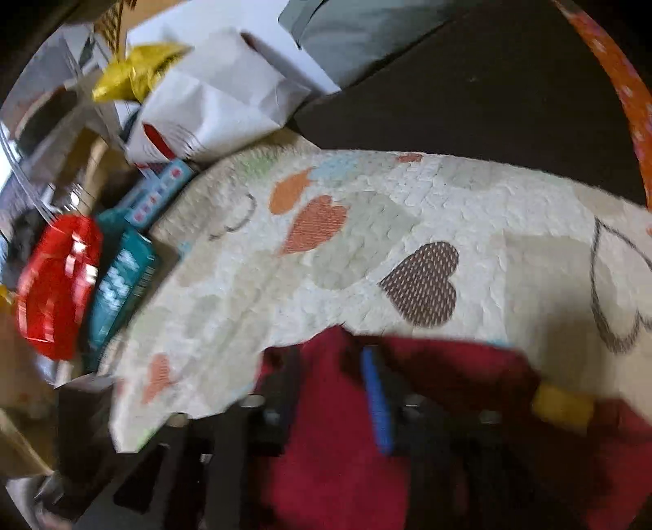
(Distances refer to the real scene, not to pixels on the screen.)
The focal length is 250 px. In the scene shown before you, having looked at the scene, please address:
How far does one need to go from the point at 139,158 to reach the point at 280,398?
27.43 inches

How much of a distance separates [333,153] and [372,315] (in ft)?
1.098

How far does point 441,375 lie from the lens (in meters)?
0.127

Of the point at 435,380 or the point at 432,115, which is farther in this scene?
the point at 432,115

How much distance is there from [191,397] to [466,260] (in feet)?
1.041

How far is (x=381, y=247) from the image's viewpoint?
237 mm

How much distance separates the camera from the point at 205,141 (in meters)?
0.452

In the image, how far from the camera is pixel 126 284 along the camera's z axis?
0.395 m

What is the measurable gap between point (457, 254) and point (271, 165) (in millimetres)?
458

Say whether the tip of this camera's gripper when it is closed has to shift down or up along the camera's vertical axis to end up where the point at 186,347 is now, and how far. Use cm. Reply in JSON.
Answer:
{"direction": "down", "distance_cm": 3.9}

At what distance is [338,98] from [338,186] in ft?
0.655

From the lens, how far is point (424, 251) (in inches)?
8.26

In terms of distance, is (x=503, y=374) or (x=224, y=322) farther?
(x=224, y=322)

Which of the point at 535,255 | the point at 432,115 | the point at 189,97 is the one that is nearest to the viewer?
the point at 535,255

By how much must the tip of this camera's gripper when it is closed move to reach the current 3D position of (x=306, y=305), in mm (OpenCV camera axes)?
(-23, -22, 117)

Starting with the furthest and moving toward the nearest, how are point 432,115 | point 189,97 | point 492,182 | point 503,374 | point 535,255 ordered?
point 189,97 > point 432,115 > point 492,182 > point 535,255 > point 503,374

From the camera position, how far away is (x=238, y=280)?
318mm

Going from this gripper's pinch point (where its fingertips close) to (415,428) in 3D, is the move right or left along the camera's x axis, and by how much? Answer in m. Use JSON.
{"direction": "right", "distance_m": 0.023}

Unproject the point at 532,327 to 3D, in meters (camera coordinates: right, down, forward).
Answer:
(0.138, 0.026, 0.130)

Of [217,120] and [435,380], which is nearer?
[435,380]

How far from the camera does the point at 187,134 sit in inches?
16.81

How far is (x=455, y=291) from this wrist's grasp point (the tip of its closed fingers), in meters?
0.112

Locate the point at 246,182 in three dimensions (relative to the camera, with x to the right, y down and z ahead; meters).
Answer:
(-0.181, -0.235, 0.496)

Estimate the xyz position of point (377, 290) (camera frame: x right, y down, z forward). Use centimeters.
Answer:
(4.1, 0.0, 21.6)

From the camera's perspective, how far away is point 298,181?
1.262 ft

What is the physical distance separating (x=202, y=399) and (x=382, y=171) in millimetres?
360

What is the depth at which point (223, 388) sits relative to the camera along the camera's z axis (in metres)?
0.237
